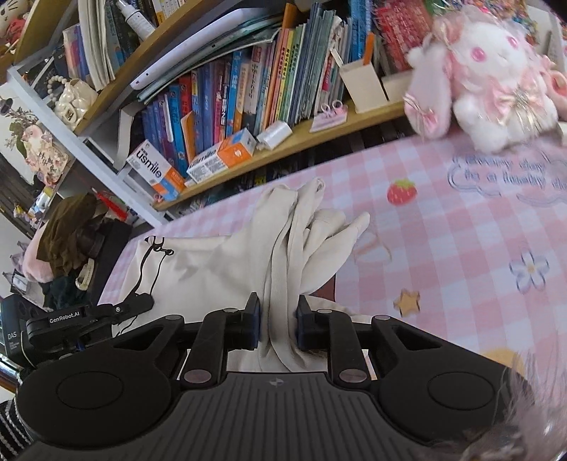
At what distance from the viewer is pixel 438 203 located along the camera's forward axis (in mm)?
245

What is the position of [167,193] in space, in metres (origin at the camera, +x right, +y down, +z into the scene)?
(-0.239, -0.096, 0.548)

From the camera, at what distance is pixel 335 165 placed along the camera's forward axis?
38.3cm

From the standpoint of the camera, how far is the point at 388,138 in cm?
36.5

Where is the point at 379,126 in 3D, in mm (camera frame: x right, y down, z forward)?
(170, -178, 382)

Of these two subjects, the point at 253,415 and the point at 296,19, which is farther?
the point at 296,19

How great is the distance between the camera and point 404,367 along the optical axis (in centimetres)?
5.5

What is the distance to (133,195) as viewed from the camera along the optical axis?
56.6cm

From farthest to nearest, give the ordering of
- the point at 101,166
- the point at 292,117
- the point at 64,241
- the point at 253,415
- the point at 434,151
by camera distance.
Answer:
the point at 64,241 → the point at 101,166 → the point at 292,117 → the point at 434,151 → the point at 253,415

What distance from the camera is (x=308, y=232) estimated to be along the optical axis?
155mm

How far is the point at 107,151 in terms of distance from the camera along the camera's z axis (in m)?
0.53

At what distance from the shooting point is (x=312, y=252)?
151mm

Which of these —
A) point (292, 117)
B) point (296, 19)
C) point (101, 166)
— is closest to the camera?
point (296, 19)

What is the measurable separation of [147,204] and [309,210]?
55.5 cm

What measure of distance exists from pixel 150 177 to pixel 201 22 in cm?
33.4

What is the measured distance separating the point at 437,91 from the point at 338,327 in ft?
1.01

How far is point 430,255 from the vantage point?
8.68 inches

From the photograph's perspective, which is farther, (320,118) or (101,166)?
(101,166)

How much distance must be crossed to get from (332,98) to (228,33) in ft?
0.66

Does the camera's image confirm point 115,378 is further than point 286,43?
No

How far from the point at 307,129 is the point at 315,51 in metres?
0.14

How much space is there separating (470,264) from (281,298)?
0.18m

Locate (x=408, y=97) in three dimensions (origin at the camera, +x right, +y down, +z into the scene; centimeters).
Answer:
(17.8, -18.6, 28.7)
